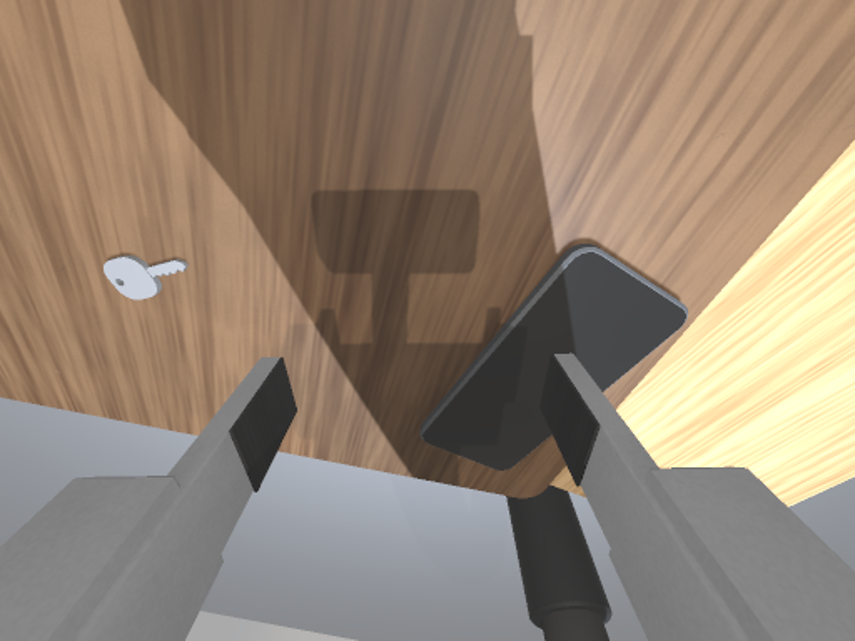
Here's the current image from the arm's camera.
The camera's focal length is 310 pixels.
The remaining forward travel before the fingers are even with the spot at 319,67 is 2.9 in.
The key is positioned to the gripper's left.
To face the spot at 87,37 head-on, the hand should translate 4.6 in to the left and 3.7 in up.
